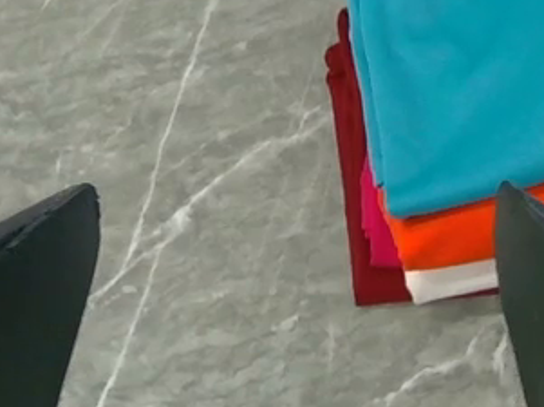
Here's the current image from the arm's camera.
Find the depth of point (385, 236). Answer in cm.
41.0 cm
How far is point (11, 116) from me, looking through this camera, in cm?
54.8 cm
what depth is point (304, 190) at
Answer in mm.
469 mm
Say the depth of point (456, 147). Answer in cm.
34.6 cm
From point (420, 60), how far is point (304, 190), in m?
0.131 m
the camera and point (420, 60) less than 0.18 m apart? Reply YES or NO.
NO
